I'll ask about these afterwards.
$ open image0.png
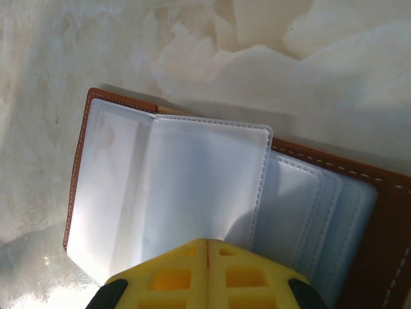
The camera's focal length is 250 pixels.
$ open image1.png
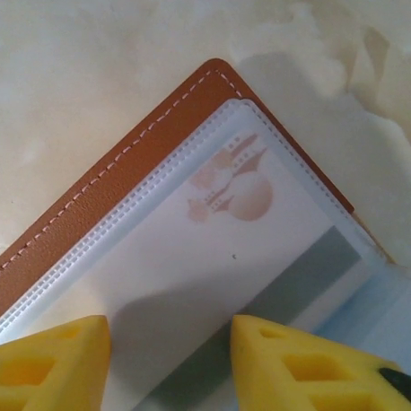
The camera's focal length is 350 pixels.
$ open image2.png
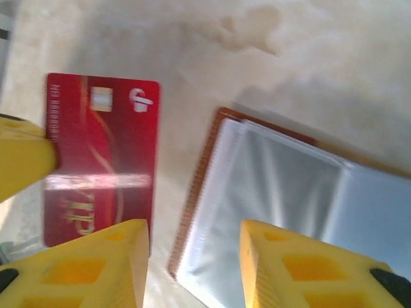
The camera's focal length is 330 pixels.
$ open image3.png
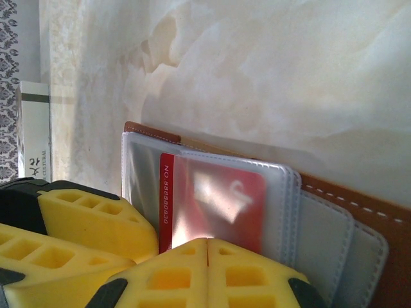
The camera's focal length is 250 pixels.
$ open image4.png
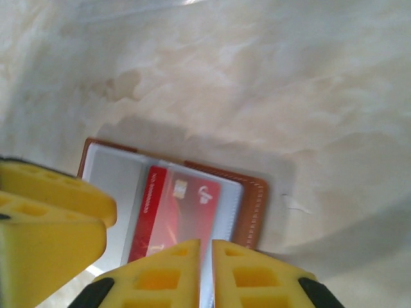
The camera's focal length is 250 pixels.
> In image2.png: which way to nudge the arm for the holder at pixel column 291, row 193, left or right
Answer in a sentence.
The lateral correction needed for the holder at pixel column 291, row 193 is to the right.
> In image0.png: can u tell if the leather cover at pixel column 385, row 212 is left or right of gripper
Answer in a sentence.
Relative to the gripper, the leather cover at pixel column 385, row 212 is on the right.
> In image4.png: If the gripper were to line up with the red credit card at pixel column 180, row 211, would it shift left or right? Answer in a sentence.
In the photo, the red credit card at pixel column 180, row 211 is found to the left of the gripper.
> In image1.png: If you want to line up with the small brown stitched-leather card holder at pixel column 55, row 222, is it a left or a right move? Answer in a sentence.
The side of the gripper that the small brown stitched-leather card holder at pixel column 55, row 222 is on is the left.
